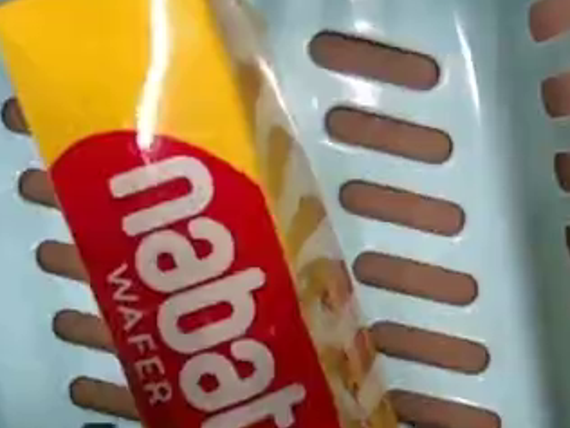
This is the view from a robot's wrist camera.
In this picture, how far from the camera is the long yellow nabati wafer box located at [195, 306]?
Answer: 115 millimeters
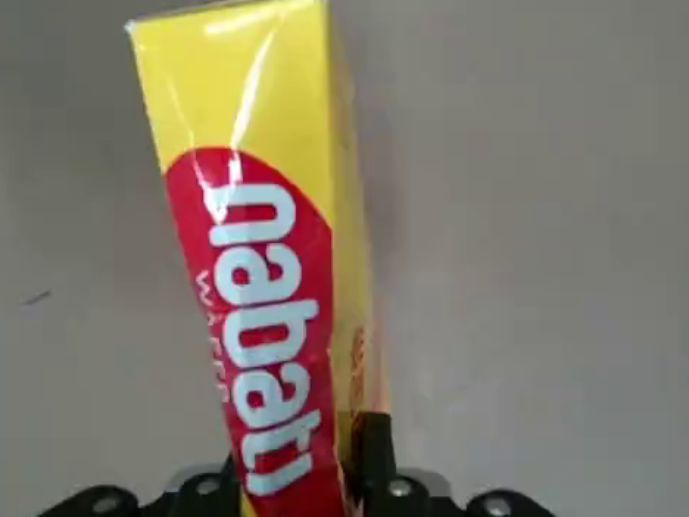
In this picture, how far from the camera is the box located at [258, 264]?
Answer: 89 millimeters
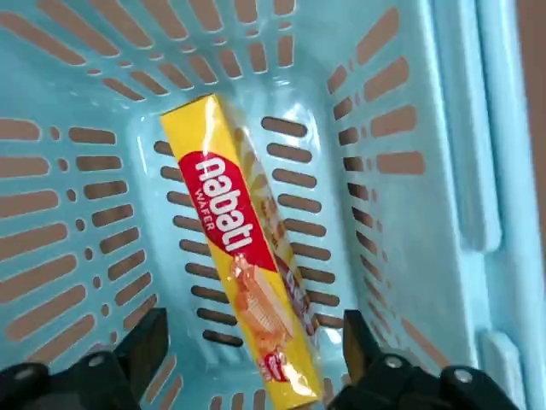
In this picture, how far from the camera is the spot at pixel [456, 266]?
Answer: 128 millimeters
